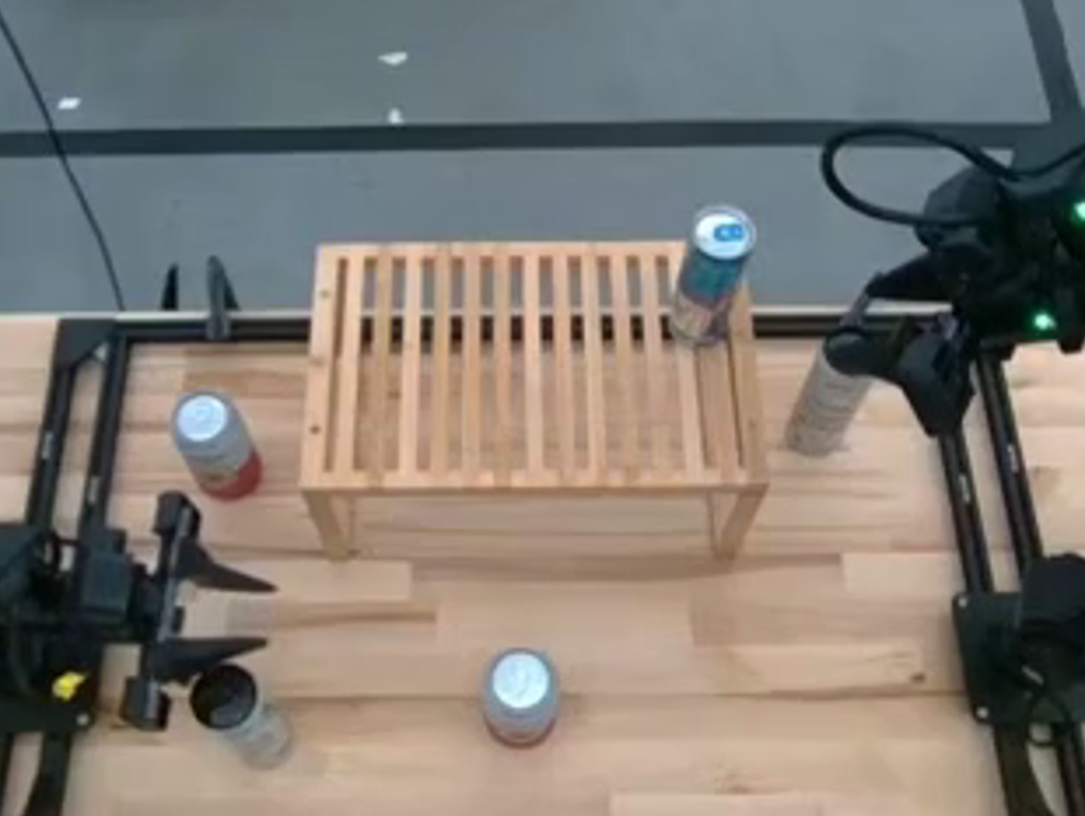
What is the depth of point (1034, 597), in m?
0.918
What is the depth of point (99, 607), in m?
0.789
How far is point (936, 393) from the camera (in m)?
0.623
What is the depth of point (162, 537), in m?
0.875
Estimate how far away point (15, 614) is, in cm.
81.7
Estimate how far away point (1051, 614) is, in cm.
89.4
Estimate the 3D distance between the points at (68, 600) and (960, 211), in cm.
67.2
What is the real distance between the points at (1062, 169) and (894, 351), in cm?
13.0
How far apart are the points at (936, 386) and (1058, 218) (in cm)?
10.6
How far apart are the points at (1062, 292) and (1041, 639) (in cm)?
40.2
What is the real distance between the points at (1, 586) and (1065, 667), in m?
0.842
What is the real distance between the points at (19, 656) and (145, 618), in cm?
12.9
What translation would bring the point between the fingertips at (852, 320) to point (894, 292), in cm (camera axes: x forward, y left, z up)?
0.5, -3.0, 1.9
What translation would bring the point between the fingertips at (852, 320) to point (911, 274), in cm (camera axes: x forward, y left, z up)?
-1.1, -3.6, 2.8
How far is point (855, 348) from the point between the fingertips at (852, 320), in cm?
4.9
